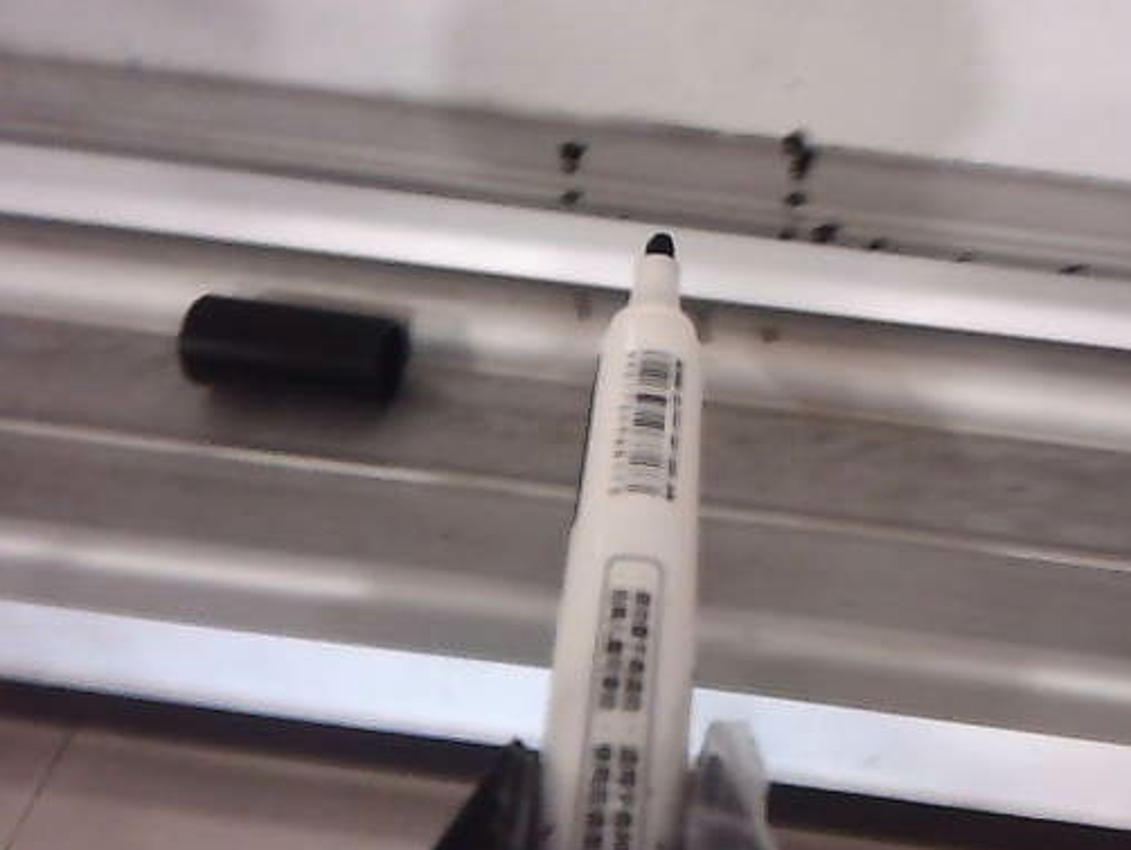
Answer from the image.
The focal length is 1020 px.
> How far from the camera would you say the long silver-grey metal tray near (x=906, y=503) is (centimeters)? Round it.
about 16 centimeters
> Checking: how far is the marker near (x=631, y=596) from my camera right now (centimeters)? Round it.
about 11 centimeters
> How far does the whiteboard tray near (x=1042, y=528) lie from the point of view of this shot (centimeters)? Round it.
about 16 centimeters
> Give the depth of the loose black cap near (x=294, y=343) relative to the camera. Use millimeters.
about 164 millimeters
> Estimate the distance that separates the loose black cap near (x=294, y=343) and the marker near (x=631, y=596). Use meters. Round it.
about 0.09 meters
